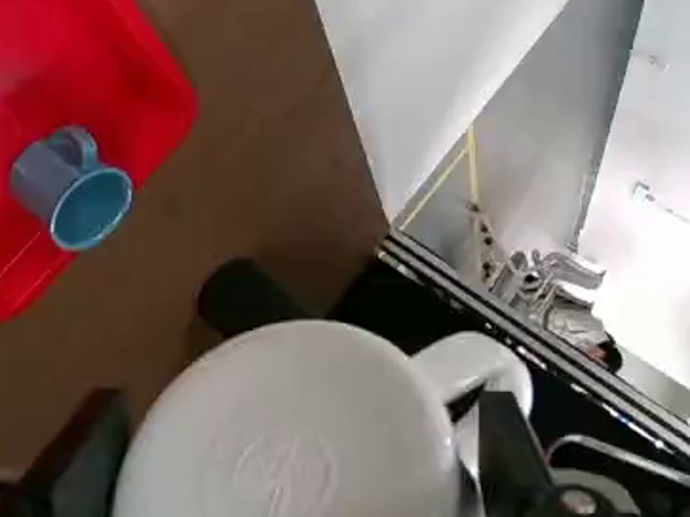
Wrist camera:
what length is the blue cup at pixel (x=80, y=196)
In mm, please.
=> 94
